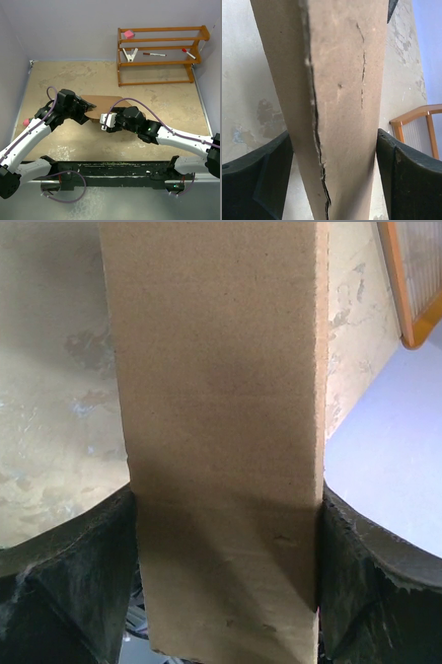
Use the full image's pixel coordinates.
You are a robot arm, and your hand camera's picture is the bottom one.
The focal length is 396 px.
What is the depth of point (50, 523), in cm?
36.2
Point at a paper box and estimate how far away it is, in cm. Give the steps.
Position in the image: (219, 379)
Edges: (123, 420), (324, 420)
Size in the image = 324 - 123 = 201 px
Physical size: about 6.0 cm
Depth = focal length * physical size / size in the image = 396 * 6.0 / 201 = 11.8 cm
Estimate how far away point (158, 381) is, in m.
0.115
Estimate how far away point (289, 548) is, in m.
0.121
